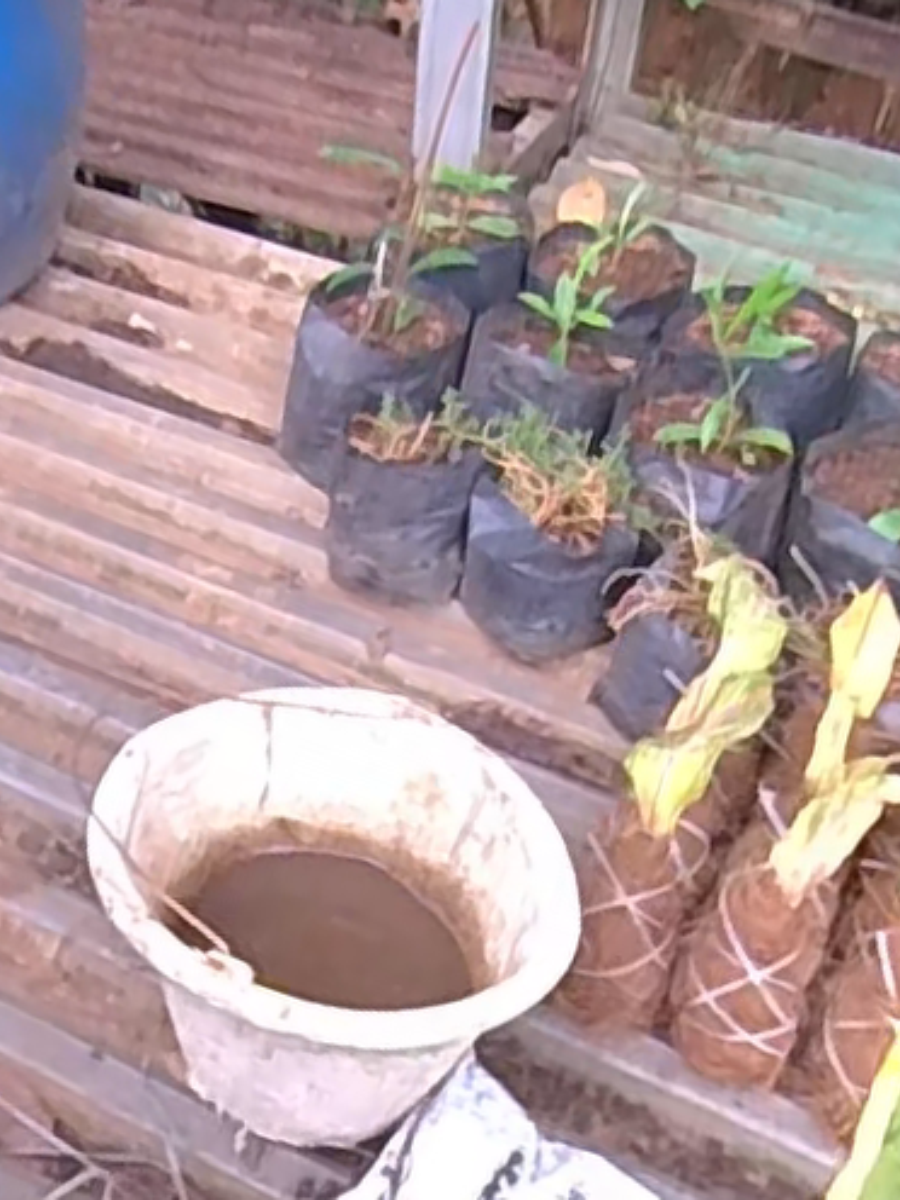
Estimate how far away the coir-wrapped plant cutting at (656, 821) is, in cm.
86.0
